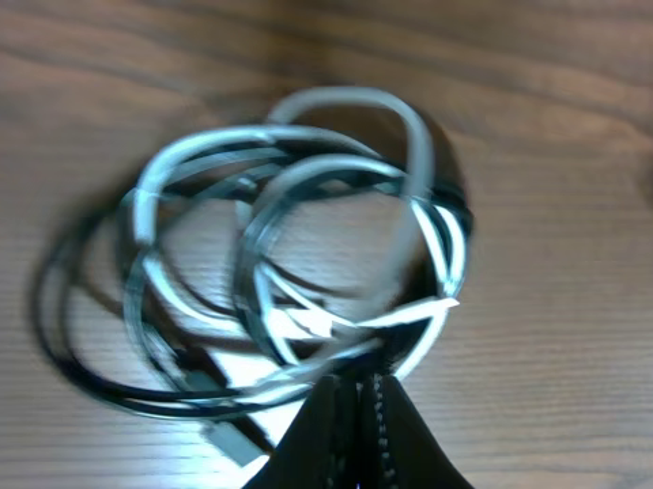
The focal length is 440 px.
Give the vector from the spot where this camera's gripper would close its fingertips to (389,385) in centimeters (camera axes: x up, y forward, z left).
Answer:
(0.6, -0.9, -0.6)

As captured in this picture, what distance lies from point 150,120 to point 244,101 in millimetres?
35

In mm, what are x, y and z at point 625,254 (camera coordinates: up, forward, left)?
(-5, 197, -141)

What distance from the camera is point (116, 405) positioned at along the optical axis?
0.188m

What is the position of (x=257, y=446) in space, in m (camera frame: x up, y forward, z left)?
(-0.093, 0.205, 0.031)

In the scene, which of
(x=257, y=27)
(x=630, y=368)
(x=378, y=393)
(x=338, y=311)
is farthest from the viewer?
(x=630, y=368)

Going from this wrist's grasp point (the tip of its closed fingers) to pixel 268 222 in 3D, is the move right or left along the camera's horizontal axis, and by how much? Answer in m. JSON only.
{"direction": "left", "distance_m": 0.028}

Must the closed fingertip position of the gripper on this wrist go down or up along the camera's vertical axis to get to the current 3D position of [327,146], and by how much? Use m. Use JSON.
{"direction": "up", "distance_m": 0.071}

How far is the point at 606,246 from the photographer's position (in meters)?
0.196

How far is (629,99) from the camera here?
17.8cm

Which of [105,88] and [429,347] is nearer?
[105,88]

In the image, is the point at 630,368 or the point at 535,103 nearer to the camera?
the point at 535,103

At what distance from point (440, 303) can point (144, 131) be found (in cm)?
13.5

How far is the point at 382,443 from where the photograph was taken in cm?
6.8

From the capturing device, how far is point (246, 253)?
176mm

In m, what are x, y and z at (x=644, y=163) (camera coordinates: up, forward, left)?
(0.036, 0.186, -0.142)

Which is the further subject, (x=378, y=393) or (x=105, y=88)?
(x=105, y=88)

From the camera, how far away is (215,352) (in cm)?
19.3

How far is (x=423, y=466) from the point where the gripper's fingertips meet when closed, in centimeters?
3.8

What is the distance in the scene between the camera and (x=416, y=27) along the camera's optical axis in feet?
0.537

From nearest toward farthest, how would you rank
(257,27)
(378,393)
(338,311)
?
(378,393), (257,27), (338,311)

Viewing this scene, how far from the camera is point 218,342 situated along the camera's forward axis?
19.1 centimetres

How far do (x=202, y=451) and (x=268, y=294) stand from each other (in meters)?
0.084

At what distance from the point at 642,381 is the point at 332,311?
17.1 cm

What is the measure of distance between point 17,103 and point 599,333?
0.264 metres

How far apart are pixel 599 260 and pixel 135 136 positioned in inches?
8.07

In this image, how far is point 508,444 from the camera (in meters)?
0.221
